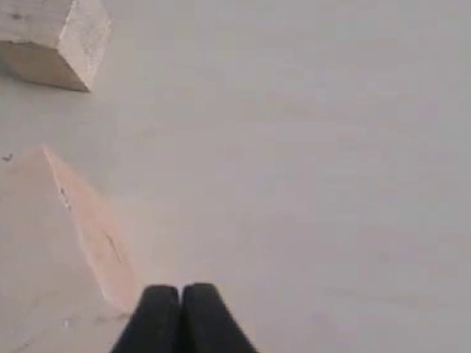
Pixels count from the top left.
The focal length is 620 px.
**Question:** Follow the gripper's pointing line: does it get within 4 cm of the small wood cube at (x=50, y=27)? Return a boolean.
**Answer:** false

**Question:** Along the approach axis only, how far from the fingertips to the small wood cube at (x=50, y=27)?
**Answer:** ~24.5 cm

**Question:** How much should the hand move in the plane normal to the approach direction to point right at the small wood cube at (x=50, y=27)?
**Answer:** left: 6.6 cm; up: 2.2 cm

